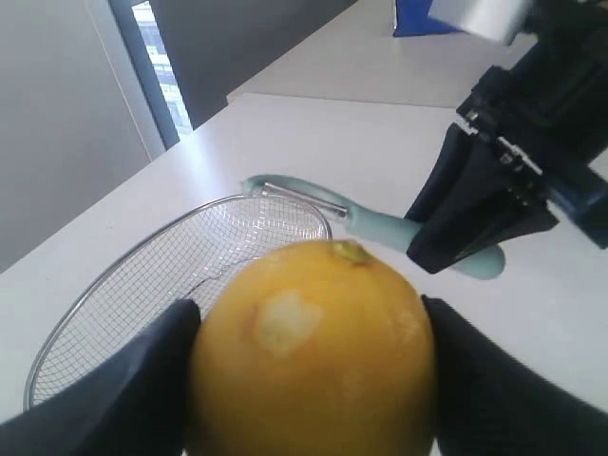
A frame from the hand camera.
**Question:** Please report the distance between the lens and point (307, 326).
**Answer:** 0.087 m

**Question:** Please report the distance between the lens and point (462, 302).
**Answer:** 0.428 m

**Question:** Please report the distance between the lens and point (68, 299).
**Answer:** 0.533 m

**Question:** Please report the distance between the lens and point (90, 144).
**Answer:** 1.055 m

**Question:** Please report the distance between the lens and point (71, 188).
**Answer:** 1.041 m

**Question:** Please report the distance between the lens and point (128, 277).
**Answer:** 0.455 m

